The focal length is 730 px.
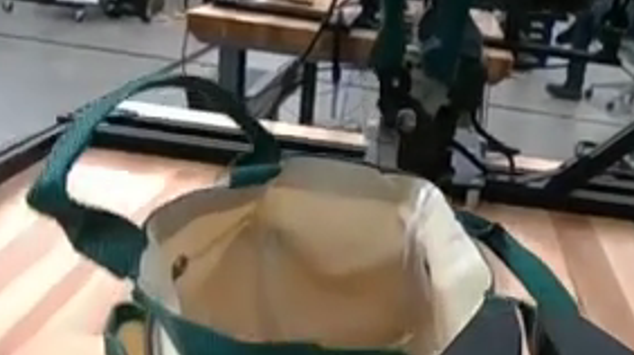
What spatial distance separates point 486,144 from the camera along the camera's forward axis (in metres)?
0.848

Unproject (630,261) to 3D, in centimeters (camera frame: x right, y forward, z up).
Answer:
(29.3, 64.3, -7.8)

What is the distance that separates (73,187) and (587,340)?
693mm

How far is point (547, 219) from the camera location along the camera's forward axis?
73.6 cm

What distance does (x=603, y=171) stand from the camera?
819mm

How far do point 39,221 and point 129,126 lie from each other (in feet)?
0.811

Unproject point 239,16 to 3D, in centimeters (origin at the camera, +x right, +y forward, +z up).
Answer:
(-19.6, 205.5, 42.8)

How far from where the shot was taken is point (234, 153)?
0.819 metres

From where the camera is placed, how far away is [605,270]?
24.52 inches

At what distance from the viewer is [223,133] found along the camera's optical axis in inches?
33.94

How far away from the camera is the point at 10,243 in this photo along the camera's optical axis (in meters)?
0.598

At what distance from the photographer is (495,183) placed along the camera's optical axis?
2.511ft

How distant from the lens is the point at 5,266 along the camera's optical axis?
56.2 cm

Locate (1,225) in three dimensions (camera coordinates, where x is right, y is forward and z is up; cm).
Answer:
(-24.4, 62.8, -4.0)
